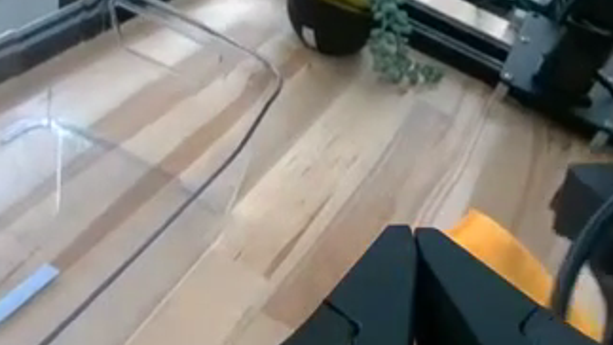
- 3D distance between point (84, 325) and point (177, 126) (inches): 6.7
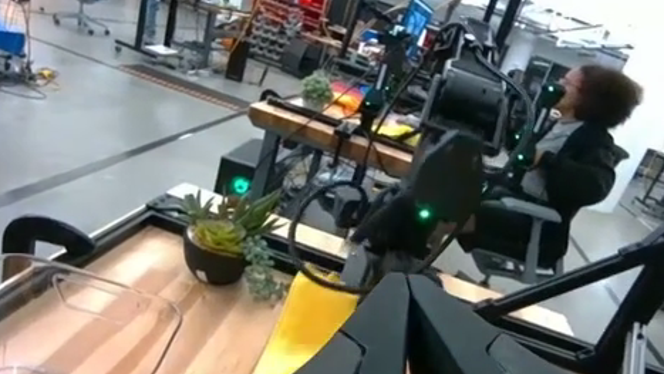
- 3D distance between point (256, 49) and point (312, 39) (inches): 25.4
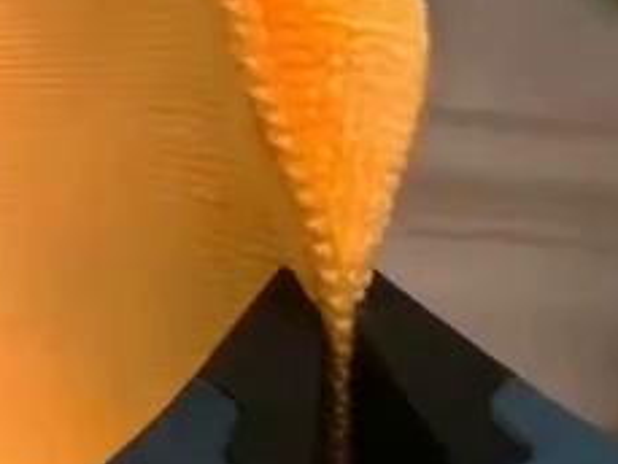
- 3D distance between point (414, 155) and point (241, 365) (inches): 5.6
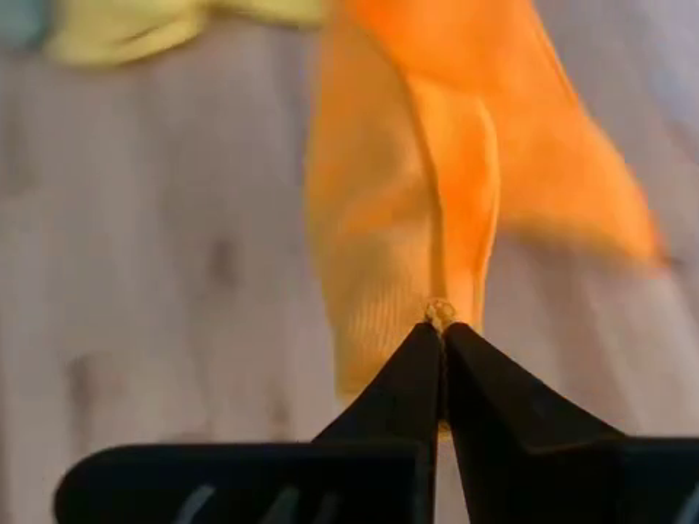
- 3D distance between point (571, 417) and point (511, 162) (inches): 10.7
